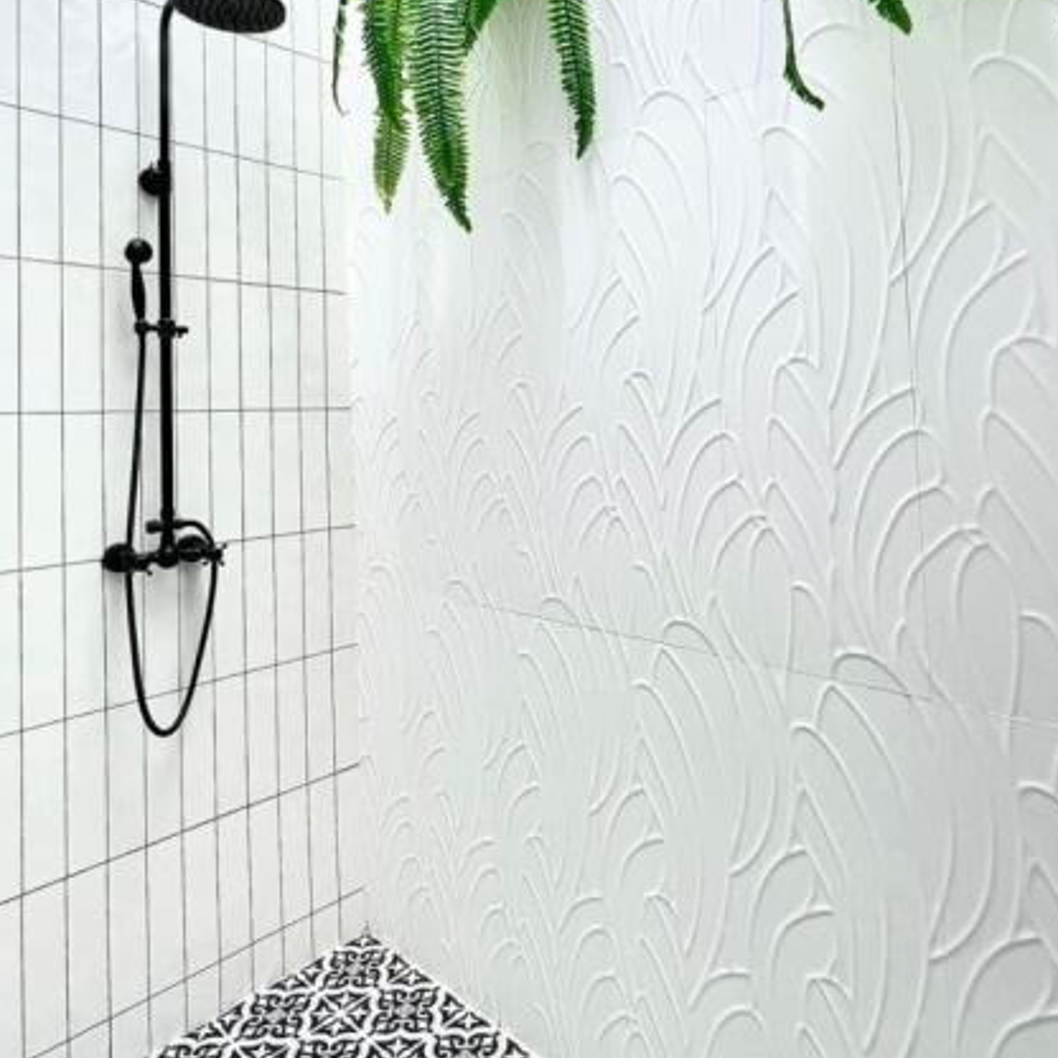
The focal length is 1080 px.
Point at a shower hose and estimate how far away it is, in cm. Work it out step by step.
Location: (181, 555)
Endpoints: (141, 321), (171, 733)
Size in pixels = √((171 - 141)² + (733 - 321)²) = 413 px
True size ≈ 65.1 cm
Depth = focal length · true size / size in pixels = 1080 · 65.1 / 413 = 170.2 cm
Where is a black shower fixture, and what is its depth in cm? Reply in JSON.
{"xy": [158, 181], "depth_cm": 169.2}
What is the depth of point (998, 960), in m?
1.083
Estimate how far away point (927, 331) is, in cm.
113.0
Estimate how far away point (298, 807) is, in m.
1.872
